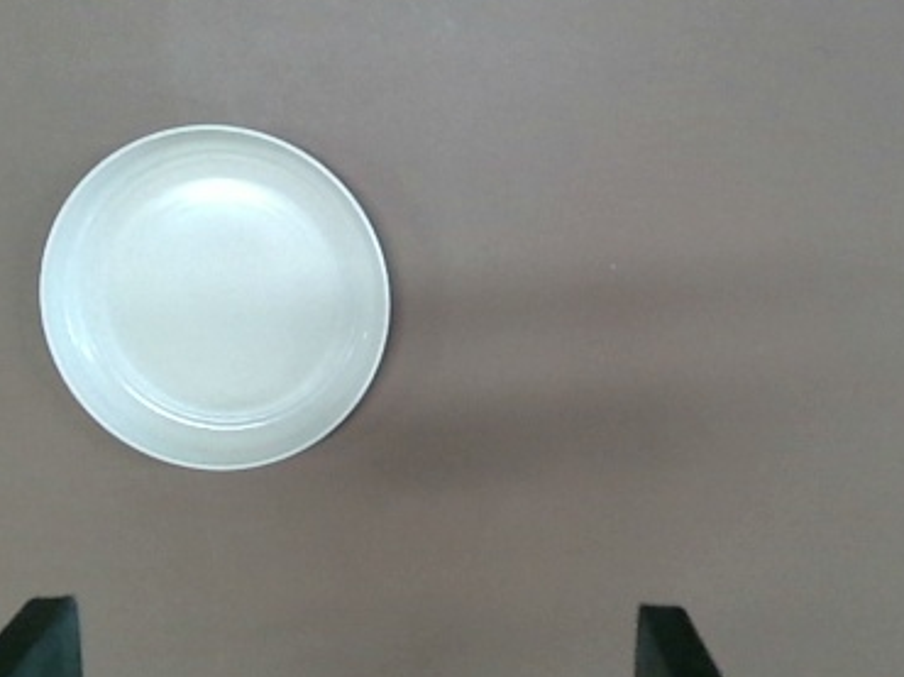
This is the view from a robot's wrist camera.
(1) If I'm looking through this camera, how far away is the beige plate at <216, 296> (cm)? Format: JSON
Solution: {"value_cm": 55.5}
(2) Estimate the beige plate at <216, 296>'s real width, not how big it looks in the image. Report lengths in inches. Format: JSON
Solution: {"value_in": 7.8}
